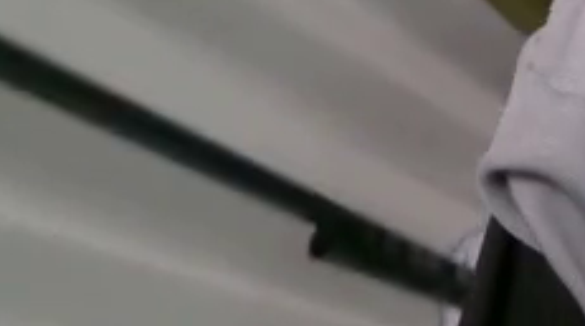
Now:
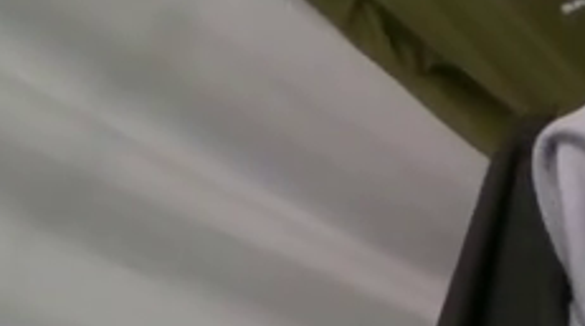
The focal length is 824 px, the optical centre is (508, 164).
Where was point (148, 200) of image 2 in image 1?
out of view
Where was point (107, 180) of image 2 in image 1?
out of view
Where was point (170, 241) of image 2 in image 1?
[199, 2]
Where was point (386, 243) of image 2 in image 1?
[417, 33]
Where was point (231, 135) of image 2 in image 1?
out of view
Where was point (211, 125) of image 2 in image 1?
out of view
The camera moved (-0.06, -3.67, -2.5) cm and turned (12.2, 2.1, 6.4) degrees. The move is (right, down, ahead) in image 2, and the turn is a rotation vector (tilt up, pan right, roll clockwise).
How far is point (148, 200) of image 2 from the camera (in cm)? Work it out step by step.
Same point in image 1: out of view, so can't triangulate
Depth ≈ 101.4 cm
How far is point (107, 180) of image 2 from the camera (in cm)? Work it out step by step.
Same point in image 1: out of view, so can't triangulate
Depth ≈ 97.8 cm
